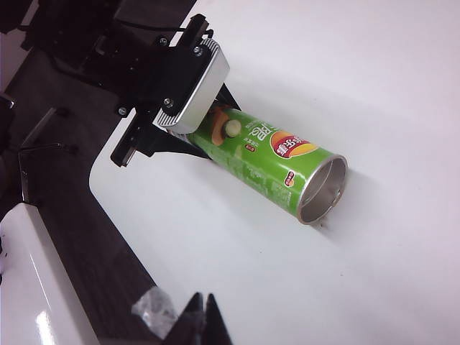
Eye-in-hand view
Q1. how much further forward from the fingertips to the can near 299,175
I need it in centimeters. Roughly is fine. Tell me briefly.
A1. About 14 cm along the axis.

Q2. Relative to the gripper, how far over to the left or right is the can near 299,175 in centimeters? Roughly is fine. Tell me briefly.
A2. It comes to 5 cm to the right.

